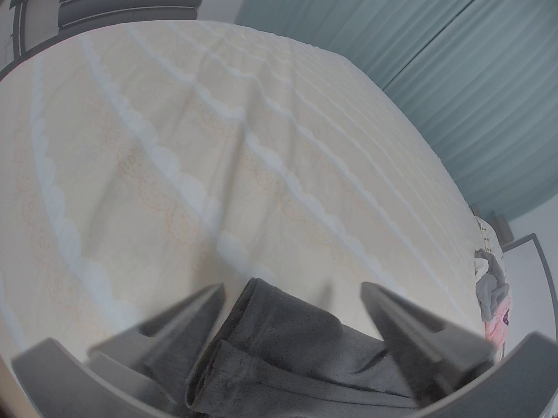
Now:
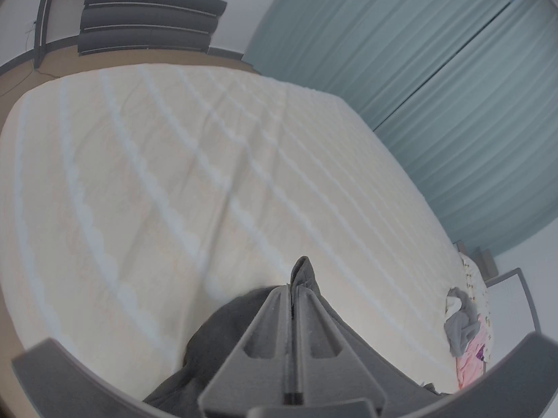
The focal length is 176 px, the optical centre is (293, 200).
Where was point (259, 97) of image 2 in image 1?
[262, 45]
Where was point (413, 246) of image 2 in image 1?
[442, 204]
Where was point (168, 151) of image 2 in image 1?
[159, 86]
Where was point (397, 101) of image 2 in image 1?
[404, 59]
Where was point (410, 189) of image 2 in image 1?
[427, 148]
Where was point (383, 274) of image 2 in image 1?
[424, 230]
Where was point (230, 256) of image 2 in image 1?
[254, 207]
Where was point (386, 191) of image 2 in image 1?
[408, 145]
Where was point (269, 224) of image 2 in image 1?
[299, 165]
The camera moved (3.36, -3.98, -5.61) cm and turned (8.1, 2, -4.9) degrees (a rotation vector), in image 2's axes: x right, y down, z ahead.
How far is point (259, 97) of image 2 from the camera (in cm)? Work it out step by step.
Same point in image 1: (262, 45)
Lens distortion: too large to triangulate
Depth ≈ 40.8 cm
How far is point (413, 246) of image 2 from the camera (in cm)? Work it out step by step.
Same point in image 1: (442, 204)
Lens distortion: too large to triangulate
Depth ≈ 47.8 cm
